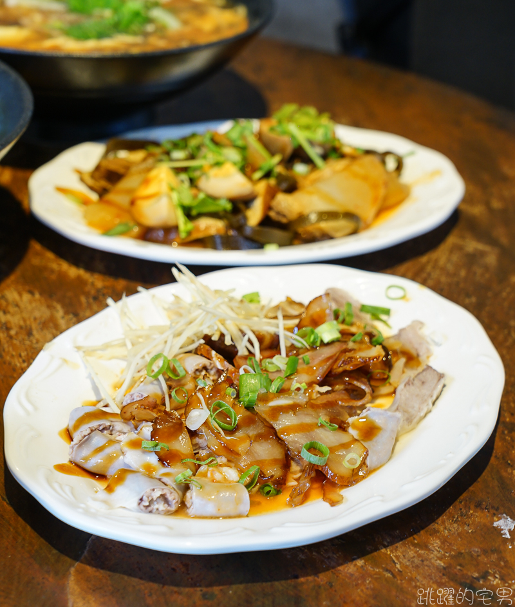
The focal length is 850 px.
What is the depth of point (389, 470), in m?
0.382
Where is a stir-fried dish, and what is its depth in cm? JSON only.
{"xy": [249, 403], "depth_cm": 40.3}
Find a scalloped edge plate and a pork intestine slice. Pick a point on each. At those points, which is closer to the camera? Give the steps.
Scalloped edge plate: at (385, 233), depth ≈ 52.2 cm
Pork intestine slice: at (140, 494), depth ≈ 36.6 cm
Comparison: 36.6 < 52.2
Closer to the camera: pork intestine slice
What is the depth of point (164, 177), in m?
0.547
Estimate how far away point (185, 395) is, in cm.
41.3
